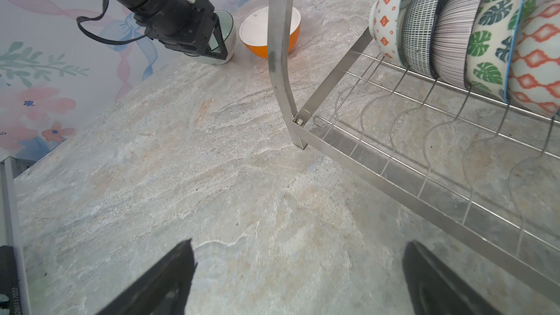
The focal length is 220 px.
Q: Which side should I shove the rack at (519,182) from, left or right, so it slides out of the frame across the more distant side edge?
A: right
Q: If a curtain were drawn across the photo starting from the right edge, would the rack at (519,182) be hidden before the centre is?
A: yes
